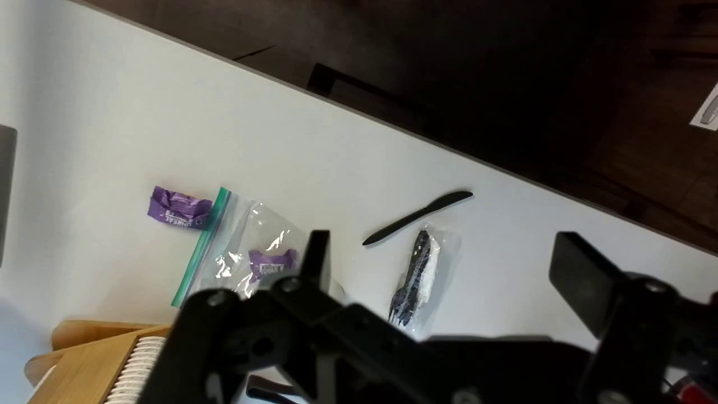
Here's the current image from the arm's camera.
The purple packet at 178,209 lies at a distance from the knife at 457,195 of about 14in.
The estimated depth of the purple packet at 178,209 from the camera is 20in.
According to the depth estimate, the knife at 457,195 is 22in from the camera.
